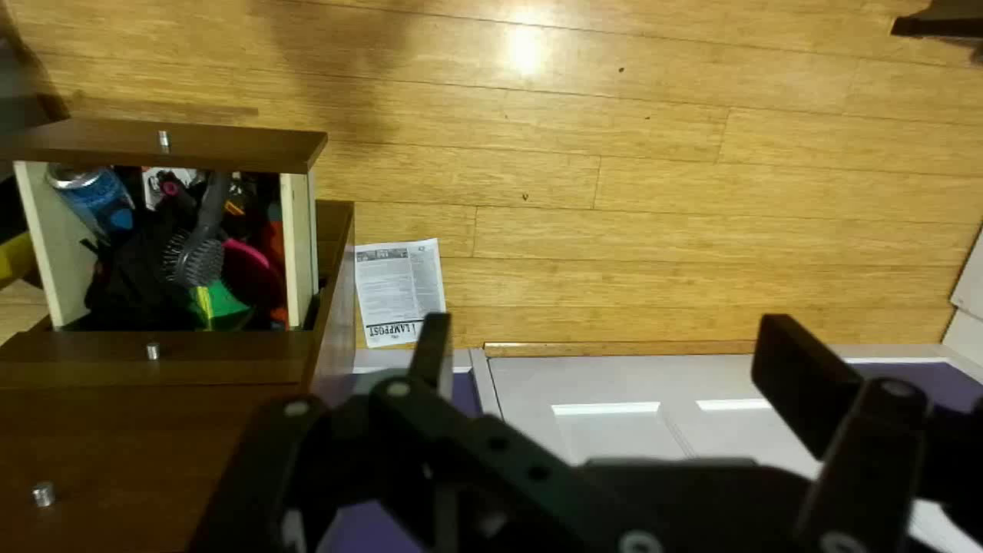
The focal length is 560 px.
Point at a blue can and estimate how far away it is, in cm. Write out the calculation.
Pixel: (90, 187)
Edges: (73, 211), (116, 175)
Apparent span = √((116 - 73)² + (211 - 175)²) = 56 px
Actual span ≈ 7.1 cm
Distance = focal length × actual span / apparent span = 560 × 7.1 / 56 = 71.0 cm
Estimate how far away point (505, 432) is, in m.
0.096
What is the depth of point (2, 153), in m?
0.623
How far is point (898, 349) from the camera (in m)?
1.781
